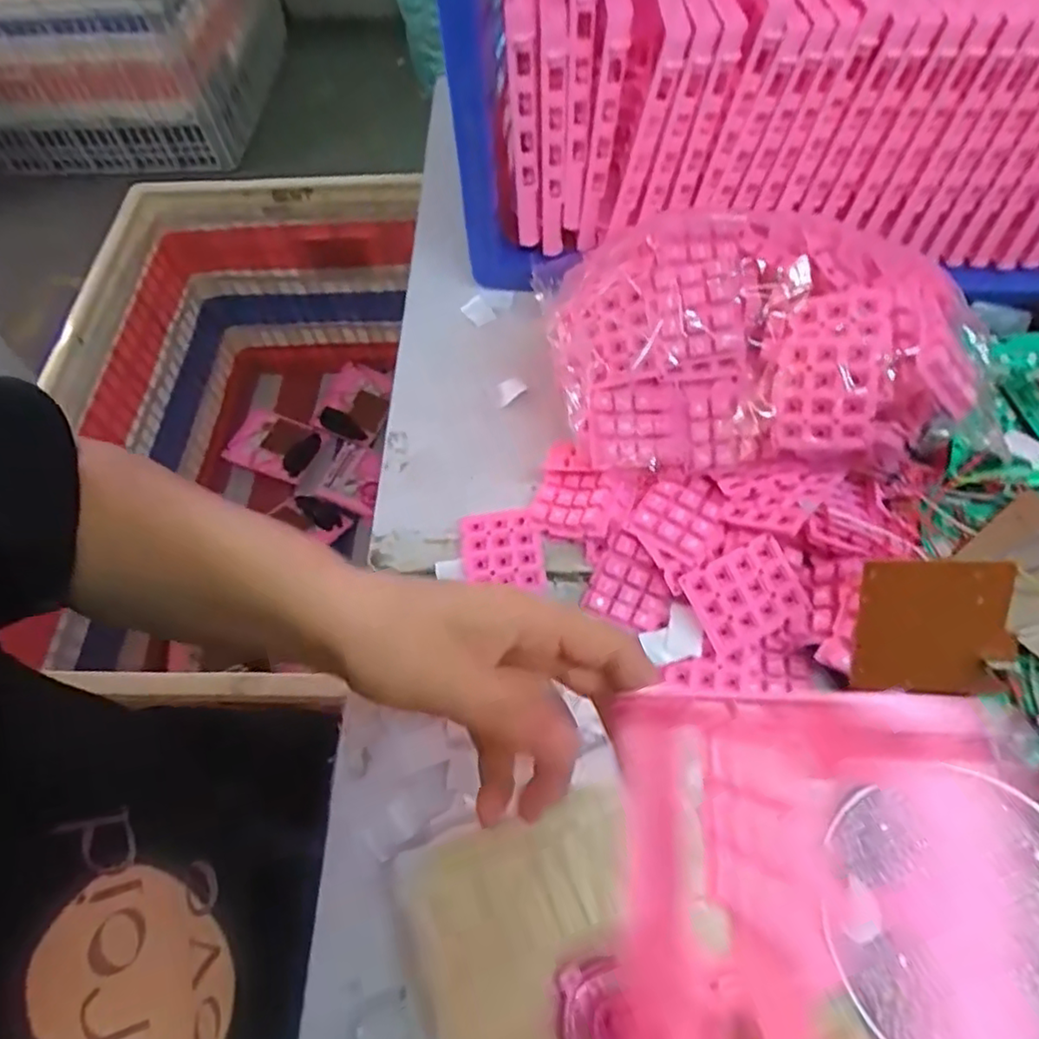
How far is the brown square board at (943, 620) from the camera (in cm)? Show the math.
Opposite edges: (853, 640), (1015, 641)
Physical size ≈ 8.1 cm
Size in the image = sqrt((1015 - 853)^2 + (641 - 640)^2) = 162 px
Focal length ≈ 660 px
Distance = focal length * physical size / size in the image = 660 * 8.1 / 162 = 33.0 cm
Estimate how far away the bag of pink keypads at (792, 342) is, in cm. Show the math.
Opposite edges: (549, 339), (976, 324)
Physical size ≈ 26.4 cm
Size in the image = sqrt((976 - 549)^2 + (339 - 324)^2) = 427 px
Distance = focal length * physical size / size in the image = 660 * 26.4 / 427 = 40.8 cm
